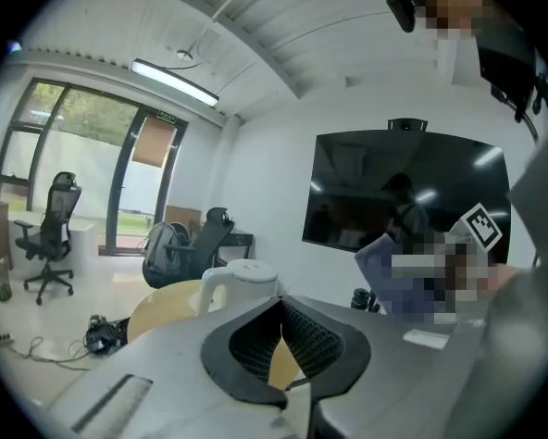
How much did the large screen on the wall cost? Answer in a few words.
Can't tell from the photo.
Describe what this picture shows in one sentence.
A black gripper reaches over a grey table with a white kettle on it, in a white room with office chairs, glass doors and a large wall-mounted screen.
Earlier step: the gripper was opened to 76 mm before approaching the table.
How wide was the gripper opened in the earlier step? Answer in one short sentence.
It was opened to 76 mm.
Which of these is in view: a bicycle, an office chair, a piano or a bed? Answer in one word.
Chair
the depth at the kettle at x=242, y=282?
That's 0.9 ft.
